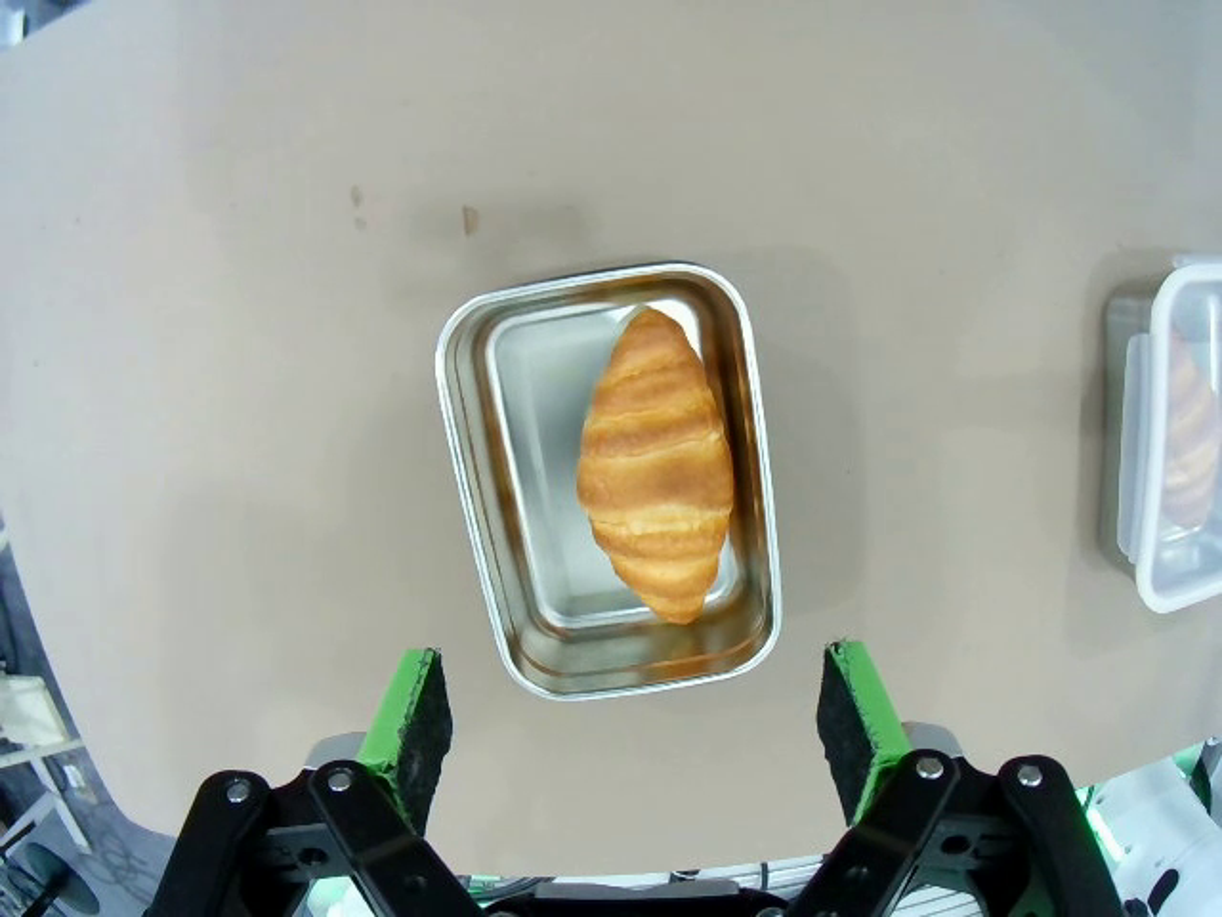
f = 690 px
(1) Looking from the camera, where would a wedge on the lid stop it from drifting sideways into the croissant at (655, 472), right or left? Answer in JSON.
Solution: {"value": "left"}
(2) To slide the croissant toward the lid, which way should I push it, left or right, from the camera's view? Answer in JSON.
Solution: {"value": "right"}
